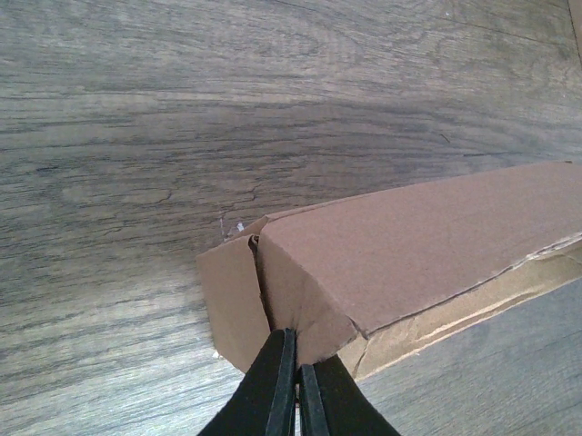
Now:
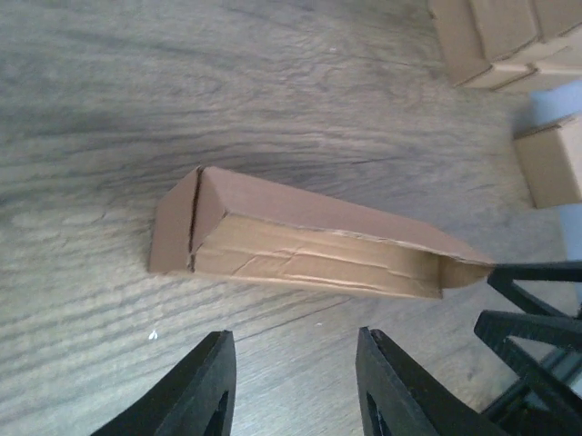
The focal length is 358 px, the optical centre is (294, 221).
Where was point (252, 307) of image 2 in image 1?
hidden
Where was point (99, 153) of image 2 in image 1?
[170, 118]
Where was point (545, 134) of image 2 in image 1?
out of view
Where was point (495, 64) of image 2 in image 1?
out of view
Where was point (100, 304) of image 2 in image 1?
[158, 308]
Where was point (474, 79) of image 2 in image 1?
out of view
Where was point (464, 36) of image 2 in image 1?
out of view
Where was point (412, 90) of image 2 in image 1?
[536, 71]
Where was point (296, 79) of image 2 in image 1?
[404, 47]
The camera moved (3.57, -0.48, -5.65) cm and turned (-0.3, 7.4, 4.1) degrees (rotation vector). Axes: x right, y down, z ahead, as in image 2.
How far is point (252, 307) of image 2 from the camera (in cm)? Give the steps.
Same point in image 1: hidden, so can't triangulate
Depth ≈ 27.2 cm
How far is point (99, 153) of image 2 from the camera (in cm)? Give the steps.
Same point in image 1: (170, 118)
Lens distortion: small
With the camera's turn undone = (170, 118) rotated by (0.3, -7.4, -4.1) degrees = (108, 121)
Parallax in y = 121 − 153 = -32 px
Pixels from centre = 121 − 221 = -100 px
Depth = (focal length × move down − pixels from centre × move ahead) / parallax = (358 × (-0.48) − (-100) × (-5.65)) / (-32) = (-171.84 − 565) / (-32) = -736.84 / (-32) = 23.0 cm
